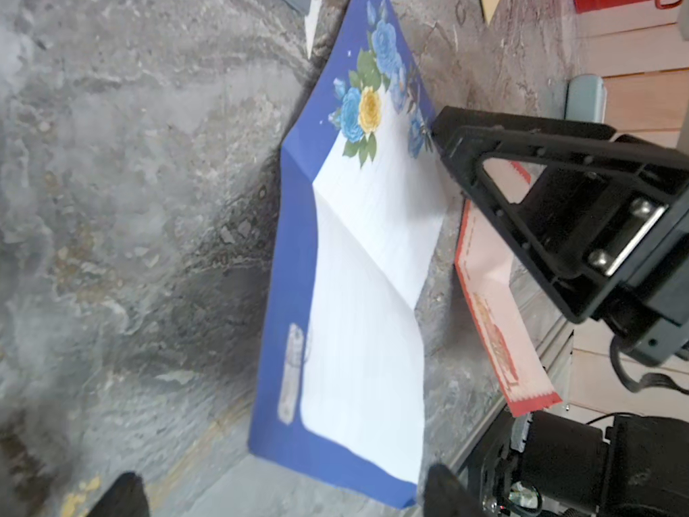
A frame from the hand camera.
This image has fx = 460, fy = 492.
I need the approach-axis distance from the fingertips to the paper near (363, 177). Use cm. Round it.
10
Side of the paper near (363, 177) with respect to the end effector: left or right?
right
